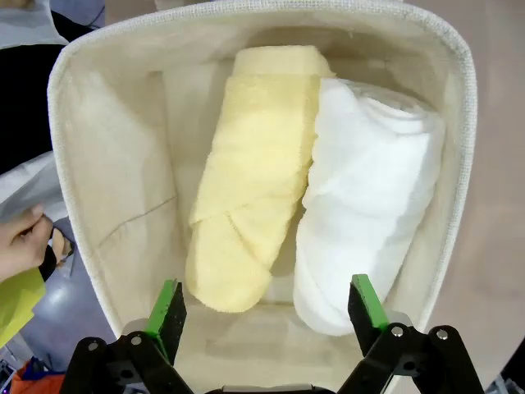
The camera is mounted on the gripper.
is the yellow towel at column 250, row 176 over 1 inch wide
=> yes
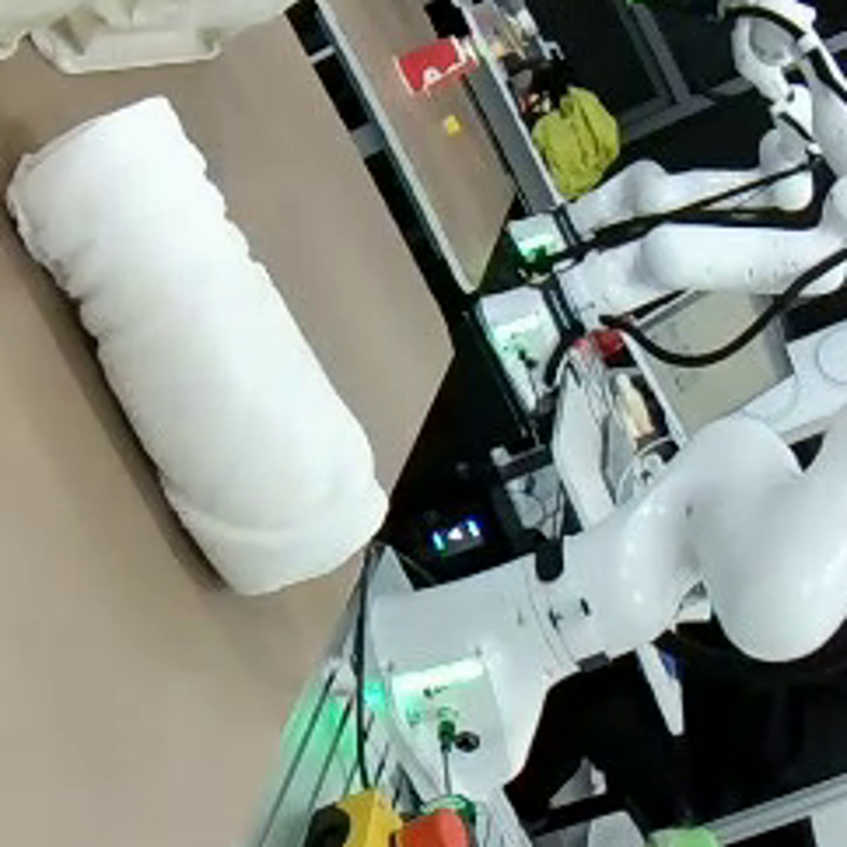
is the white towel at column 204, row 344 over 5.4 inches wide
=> no
